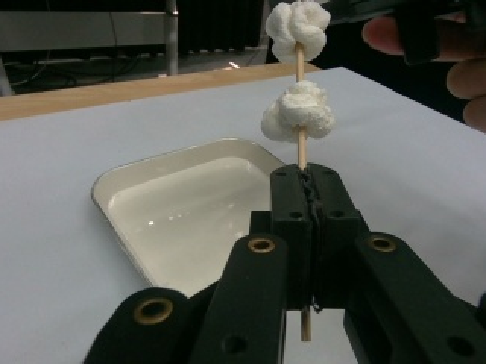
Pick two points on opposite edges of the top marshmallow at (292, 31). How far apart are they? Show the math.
Real size ≈ 2.8 cm
Opposite edges: (266, 31), (322, 31)
Size in pixels = 322 - 266 = 56 px
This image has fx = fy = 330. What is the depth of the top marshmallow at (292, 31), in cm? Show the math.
Distance = focal length × real size / size in pixels = 330 × 2.8 / 56 = 16.5 cm
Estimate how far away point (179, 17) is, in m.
2.005
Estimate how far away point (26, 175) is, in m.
0.258
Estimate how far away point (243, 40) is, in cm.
240.9
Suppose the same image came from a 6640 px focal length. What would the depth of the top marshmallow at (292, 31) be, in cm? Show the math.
Distance = focal length × real size / size in pixels = 6640 × 2.8 / 56 = 332.0 cm
